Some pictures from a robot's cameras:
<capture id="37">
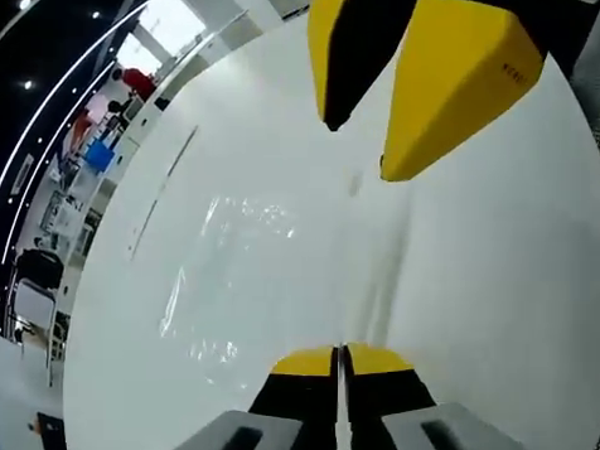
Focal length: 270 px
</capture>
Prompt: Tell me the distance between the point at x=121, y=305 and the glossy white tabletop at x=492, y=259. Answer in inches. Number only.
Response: 19.5

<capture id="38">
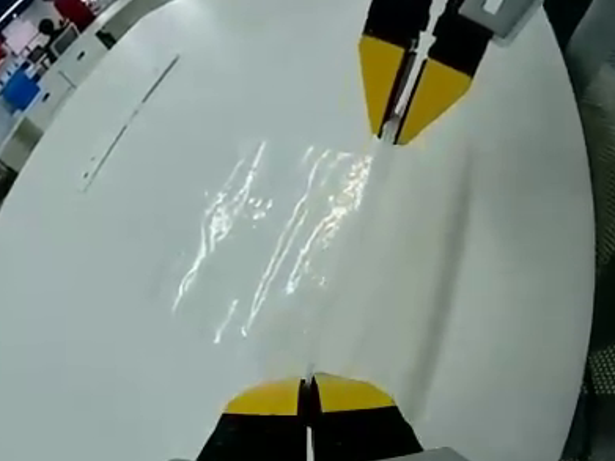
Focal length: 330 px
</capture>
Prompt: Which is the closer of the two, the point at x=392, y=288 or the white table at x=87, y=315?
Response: point at x=392, y=288

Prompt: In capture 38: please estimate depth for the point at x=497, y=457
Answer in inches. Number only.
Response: 5.0

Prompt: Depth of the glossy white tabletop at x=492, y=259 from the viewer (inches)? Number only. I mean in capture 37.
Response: 4.6

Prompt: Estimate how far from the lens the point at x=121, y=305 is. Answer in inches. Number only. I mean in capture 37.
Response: 14.4

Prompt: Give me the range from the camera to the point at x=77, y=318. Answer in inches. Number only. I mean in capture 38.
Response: 11.7

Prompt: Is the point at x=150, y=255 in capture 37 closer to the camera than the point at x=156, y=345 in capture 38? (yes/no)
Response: No.

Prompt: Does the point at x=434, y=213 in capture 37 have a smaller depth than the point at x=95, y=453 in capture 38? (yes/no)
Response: Yes.

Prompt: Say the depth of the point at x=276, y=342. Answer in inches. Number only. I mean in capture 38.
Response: 8.2

